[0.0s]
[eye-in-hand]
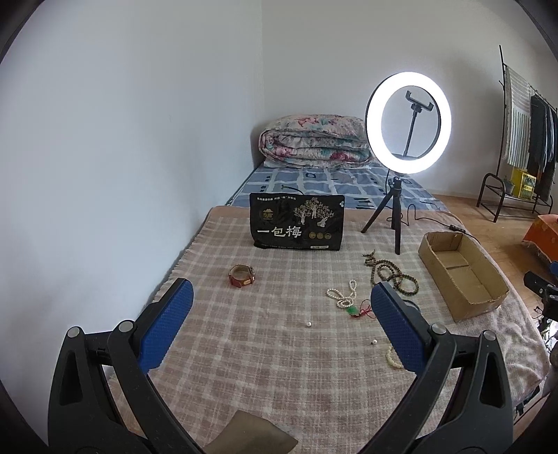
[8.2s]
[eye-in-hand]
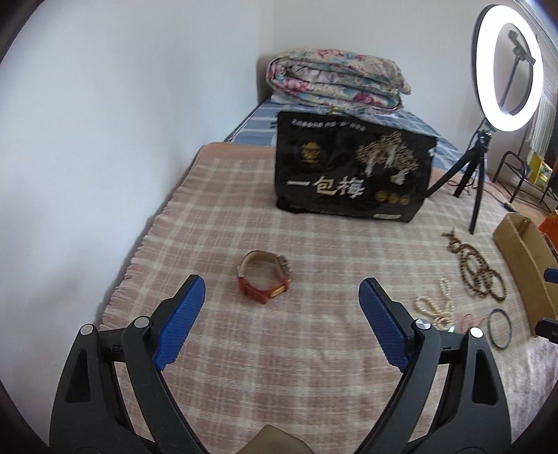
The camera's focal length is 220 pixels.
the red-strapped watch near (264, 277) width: 6.0cm
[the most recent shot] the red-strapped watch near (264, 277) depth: 23.9cm
